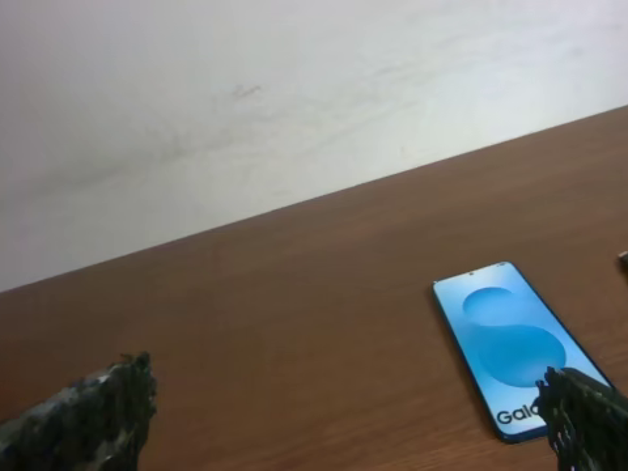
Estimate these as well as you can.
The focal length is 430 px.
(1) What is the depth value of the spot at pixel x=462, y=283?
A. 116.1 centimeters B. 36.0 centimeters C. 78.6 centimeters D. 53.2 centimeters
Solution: B.
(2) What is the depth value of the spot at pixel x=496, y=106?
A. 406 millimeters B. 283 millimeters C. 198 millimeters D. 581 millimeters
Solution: D.
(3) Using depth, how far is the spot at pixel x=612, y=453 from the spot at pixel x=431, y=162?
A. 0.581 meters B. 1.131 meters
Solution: A.
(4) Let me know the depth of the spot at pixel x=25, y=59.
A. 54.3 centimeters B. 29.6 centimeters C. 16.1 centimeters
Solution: A.
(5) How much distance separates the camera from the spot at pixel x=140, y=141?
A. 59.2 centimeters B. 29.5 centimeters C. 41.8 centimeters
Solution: A.
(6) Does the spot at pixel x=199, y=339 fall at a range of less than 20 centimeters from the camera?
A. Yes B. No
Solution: B.
